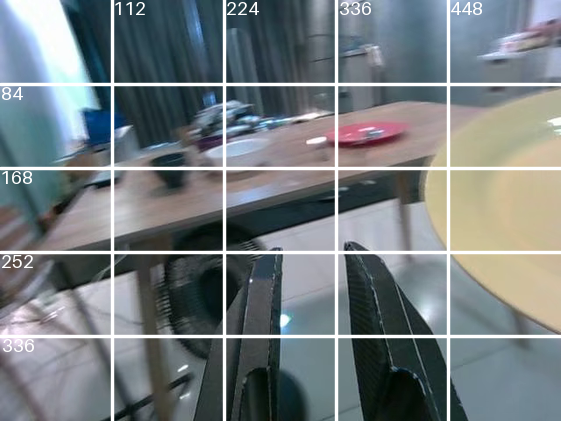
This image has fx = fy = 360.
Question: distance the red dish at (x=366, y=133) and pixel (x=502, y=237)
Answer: About 702 millimeters.

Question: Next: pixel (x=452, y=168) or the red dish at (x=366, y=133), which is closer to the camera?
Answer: Pixel (x=452, y=168).

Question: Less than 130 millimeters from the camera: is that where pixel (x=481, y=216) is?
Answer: No.

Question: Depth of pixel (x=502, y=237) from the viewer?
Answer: About 172 millimeters.

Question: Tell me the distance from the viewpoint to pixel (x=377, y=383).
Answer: About 67 millimeters.

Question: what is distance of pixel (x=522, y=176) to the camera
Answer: About 207 millimeters.

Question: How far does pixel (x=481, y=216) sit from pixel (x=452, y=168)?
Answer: About 39 millimeters.

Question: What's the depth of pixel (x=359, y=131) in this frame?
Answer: About 916 millimeters.

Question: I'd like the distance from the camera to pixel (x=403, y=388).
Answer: About 64 millimeters.

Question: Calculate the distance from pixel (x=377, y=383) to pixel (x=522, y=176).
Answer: About 193 millimeters.

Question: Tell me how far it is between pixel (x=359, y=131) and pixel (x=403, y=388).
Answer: About 902 millimeters.

